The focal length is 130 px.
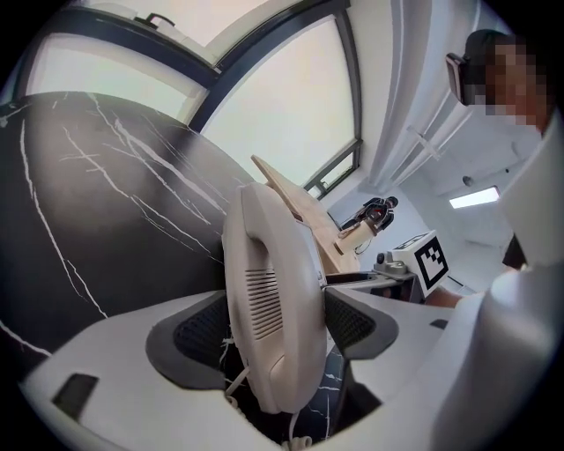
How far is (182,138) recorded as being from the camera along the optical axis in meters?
0.234

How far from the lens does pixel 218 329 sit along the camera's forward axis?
0.069m

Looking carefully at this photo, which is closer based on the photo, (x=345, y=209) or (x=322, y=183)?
(x=322, y=183)

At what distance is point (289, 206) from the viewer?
0.440 m

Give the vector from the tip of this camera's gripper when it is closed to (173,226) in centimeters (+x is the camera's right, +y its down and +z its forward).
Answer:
(-11.7, -5.1, 0.5)

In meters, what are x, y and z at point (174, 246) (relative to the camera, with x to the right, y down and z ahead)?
(-0.099, 0.020, 0.105)

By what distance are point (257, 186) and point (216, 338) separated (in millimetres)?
120

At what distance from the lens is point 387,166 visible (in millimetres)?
1793

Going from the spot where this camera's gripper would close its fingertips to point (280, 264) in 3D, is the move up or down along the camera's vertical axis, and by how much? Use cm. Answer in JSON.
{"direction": "up", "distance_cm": 2.8}

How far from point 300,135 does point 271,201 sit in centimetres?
125.5

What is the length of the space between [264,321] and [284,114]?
1.131 meters

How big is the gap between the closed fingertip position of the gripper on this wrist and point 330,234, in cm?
58.2

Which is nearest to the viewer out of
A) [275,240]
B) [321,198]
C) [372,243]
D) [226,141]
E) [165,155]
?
[275,240]

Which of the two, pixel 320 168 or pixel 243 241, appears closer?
pixel 243 241

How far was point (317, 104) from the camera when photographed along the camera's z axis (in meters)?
0.837

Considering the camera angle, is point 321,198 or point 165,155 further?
point 321,198

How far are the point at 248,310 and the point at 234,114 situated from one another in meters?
0.940

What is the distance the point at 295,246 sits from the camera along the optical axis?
0.087 meters

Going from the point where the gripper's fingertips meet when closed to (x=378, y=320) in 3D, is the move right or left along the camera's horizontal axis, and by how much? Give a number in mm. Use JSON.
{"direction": "right", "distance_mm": 33}

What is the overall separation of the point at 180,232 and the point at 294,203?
0.404 meters

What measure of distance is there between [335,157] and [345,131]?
382mm

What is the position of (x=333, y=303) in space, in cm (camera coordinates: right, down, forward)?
(3.4, 5.0, 7.3)

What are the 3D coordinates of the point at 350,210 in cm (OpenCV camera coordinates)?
(178.4, -37.3, 313.7)

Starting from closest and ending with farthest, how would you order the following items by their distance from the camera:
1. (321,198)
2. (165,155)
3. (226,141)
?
(165,155)
(226,141)
(321,198)

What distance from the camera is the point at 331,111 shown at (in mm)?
961

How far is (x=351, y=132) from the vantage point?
1.380 metres

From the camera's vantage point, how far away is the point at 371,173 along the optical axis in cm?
224.6
